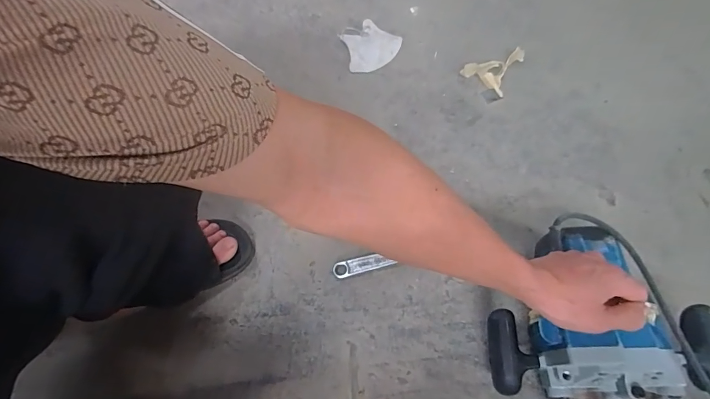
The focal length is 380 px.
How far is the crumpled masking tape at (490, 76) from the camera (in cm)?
74.3
